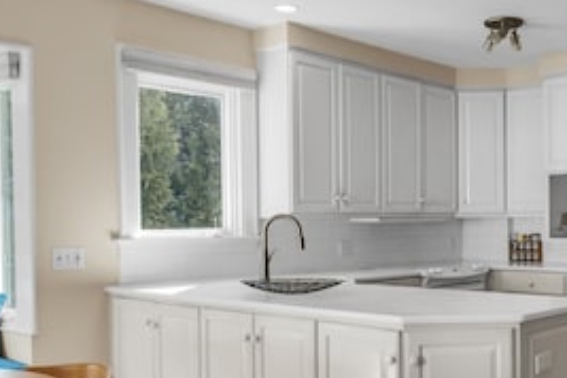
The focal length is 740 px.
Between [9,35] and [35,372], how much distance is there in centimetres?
208

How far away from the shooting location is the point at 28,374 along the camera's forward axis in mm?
2493

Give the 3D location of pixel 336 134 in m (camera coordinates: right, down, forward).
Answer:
(0.38, -0.37, 5.08)

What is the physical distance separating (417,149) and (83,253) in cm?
261

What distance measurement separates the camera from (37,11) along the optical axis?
417 cm

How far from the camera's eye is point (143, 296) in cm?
398

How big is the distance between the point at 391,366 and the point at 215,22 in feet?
9.59

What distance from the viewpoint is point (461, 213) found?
5.98m

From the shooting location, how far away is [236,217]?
496 cm

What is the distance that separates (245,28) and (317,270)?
5.63ft

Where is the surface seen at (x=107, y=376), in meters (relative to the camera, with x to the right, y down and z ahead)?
(-0.54, 0.60, 2.47)

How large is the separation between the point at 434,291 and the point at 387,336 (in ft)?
2.46

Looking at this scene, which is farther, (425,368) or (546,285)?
(546,285)

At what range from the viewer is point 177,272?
15.0 ft

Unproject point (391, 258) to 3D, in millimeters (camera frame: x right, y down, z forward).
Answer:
(878, 557, 5841)

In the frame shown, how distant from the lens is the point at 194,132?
4.89 meters

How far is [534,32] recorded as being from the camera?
4.89 meters

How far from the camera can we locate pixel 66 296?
4174 millimetres

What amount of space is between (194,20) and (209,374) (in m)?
2.31
